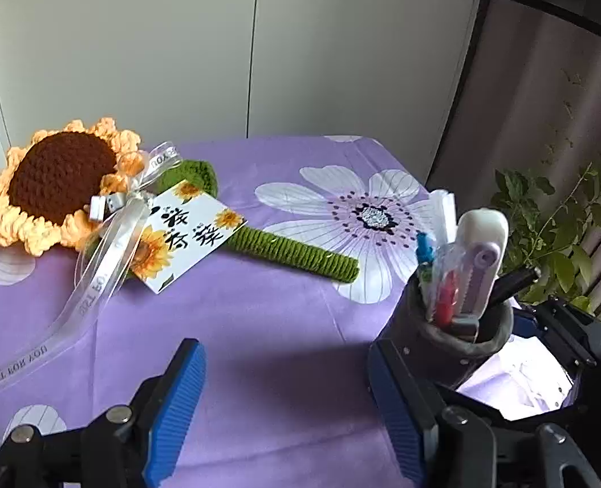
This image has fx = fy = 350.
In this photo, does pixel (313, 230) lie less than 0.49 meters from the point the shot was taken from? Yes
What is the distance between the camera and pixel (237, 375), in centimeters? ~23.4 centimeters
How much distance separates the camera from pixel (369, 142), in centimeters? ~54.8 centimeters
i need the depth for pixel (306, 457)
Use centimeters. ~19.5 centimeters
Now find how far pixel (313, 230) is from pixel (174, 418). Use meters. ~0.296 meters
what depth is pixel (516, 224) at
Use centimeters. ~53.8 centimeters
